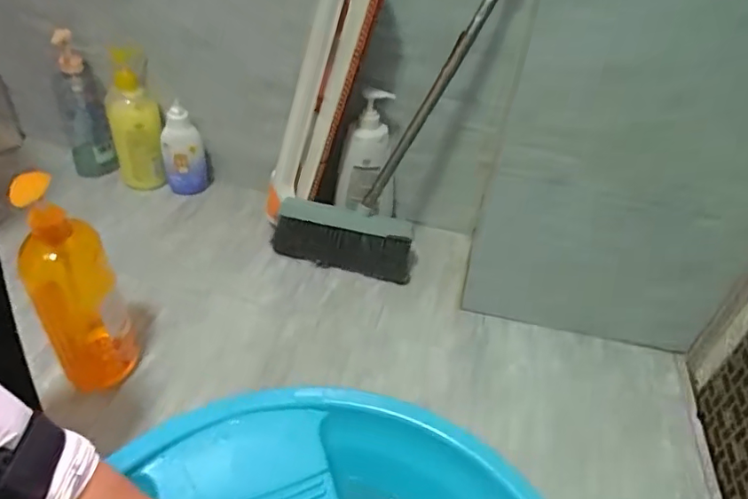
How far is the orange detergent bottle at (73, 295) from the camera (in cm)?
62.9
